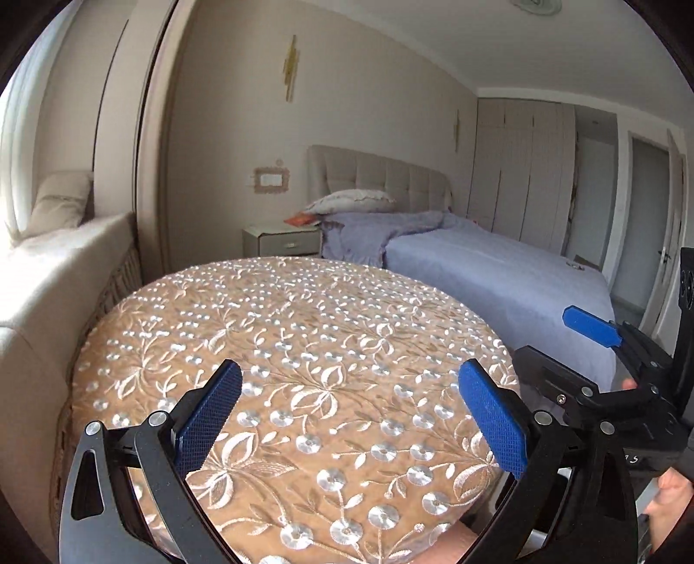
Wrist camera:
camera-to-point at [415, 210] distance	2.59 m
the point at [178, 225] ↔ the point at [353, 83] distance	1.82 m
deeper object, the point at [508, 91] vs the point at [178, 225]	the point at [508, 91]
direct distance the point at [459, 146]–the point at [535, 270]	2.49 m
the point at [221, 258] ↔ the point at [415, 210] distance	1.90 m
